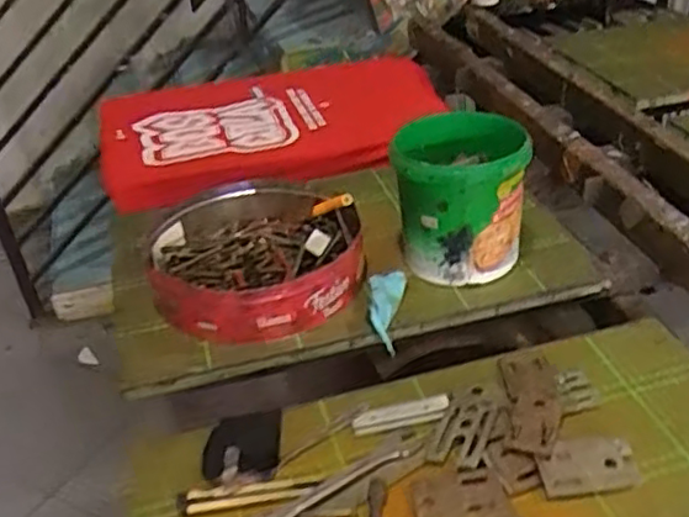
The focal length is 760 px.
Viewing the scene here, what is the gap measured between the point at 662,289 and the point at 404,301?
353mm

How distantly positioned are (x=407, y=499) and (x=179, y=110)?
3.199ft

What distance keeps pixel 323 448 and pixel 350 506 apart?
0.251 feet

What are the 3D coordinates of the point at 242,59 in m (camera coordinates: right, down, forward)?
(-0.312, -0.606, 2.396)

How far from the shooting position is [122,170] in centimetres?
121.9

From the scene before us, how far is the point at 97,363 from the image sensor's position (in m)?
2.284

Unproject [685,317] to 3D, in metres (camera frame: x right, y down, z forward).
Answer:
(0.454, 0.078, 0.984)

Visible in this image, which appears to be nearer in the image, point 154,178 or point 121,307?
point 121,307

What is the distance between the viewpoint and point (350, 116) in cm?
136.2

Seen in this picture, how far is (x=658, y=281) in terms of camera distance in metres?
0.977

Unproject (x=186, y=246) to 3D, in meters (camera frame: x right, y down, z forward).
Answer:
(-0.205, -0.015, 1.003)

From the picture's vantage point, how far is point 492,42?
164.9cm

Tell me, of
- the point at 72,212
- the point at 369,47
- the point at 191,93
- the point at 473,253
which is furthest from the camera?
the point at 72,212

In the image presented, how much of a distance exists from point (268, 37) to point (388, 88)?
1.023 m

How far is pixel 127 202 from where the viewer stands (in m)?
1.252

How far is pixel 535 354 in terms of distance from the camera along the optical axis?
0.799 m

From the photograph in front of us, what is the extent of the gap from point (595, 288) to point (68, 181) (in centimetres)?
213.8

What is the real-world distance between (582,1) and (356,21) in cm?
84.4

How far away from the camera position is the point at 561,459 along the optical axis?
672 millimetres

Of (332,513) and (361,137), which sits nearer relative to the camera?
(332,513)

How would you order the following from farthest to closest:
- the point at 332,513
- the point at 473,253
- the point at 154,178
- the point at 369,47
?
1. the point at 369,47
2. the point at 154,178
3. the point at 473,253
4. the point at 332,513

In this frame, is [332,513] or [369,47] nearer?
[332,513]

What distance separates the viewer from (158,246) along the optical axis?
983 millimetres
